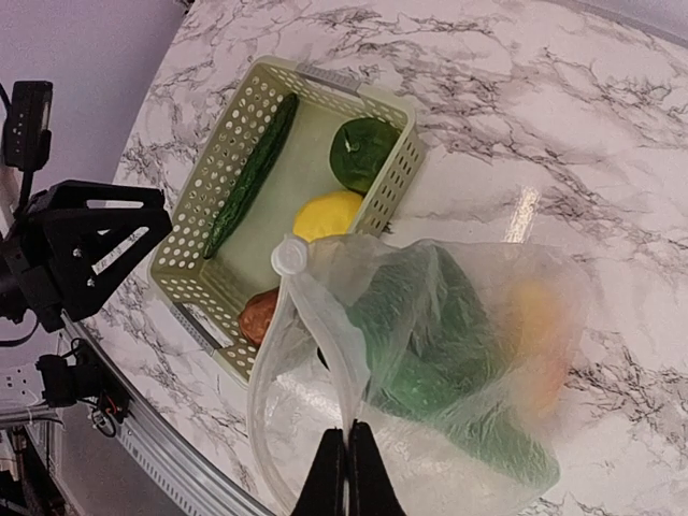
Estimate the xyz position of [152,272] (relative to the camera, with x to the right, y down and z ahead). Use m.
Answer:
(-0.216, 0.020, 0.403)

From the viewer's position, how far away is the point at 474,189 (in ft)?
1.10

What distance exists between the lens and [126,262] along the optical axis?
204 mm

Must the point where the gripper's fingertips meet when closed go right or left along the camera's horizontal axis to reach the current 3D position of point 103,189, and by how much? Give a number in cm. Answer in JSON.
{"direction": "left", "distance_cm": 16.6}

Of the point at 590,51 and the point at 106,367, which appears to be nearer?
the point at 590,51

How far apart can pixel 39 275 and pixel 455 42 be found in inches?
17.10

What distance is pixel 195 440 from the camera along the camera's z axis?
1.508 feet

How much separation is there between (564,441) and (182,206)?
46.9 cm

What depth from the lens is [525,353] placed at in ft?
0.86

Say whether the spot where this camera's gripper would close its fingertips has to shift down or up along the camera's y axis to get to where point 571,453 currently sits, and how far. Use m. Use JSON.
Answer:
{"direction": "down", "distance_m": 0.134}

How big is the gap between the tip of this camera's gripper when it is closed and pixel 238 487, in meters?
0.44

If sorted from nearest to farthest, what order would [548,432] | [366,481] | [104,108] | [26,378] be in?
[366,481] → [548,432] → [26,378] → [104,108]

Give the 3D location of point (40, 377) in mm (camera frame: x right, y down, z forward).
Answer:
(-475, 197, 443)

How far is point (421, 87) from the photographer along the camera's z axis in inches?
14.45

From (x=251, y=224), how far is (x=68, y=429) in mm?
726

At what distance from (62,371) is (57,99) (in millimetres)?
495

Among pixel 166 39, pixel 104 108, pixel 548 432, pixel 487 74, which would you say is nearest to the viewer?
pixel 548 432

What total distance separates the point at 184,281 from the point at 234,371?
15.3 centimetres

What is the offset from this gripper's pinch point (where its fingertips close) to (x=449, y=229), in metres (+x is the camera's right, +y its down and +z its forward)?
(0.108, -0.076, 0.248)

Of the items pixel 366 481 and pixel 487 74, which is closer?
pixel 366 481

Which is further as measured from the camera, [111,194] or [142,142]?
[142,142]

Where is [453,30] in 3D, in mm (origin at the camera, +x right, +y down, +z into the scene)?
(134, -256, 356)

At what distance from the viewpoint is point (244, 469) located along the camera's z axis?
1.370 ft

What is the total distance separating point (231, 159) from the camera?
41.9 centimetres

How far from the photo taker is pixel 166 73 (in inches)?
22.92

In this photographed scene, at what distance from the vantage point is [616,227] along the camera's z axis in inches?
10.67

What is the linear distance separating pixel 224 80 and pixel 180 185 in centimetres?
17.4
